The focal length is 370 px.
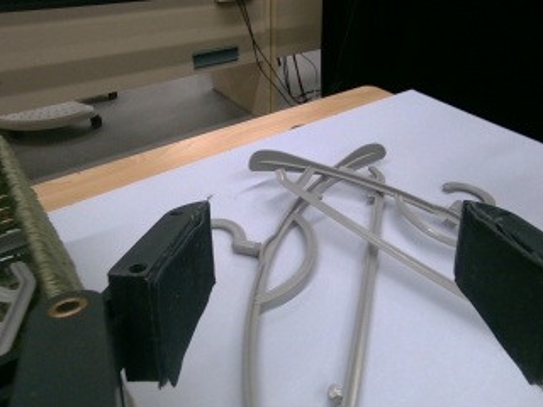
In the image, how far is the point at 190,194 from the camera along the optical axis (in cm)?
42.5

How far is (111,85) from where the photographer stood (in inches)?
53.46

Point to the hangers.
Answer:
(362,229)

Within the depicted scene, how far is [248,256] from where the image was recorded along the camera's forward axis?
350 millimetres

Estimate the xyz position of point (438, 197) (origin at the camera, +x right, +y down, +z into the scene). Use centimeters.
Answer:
(19.9, -0.7, 42.3)

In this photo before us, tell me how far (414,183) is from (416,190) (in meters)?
0.01

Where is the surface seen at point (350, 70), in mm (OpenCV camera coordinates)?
(311, -523, 1420)

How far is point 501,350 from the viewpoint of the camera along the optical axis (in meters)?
0.27

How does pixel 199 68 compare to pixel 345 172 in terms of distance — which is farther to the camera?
pixel 199 68

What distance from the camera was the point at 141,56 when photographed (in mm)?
1363

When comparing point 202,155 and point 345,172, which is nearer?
point 345,172

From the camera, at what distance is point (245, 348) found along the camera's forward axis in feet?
0.89

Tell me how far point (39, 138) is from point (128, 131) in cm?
37.2

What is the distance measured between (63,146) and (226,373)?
5.473 ft

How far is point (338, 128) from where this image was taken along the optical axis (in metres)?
0.56

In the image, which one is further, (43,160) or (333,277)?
(43,160)

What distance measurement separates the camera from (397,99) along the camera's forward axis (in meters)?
0.65

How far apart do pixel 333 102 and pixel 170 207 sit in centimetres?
38.9
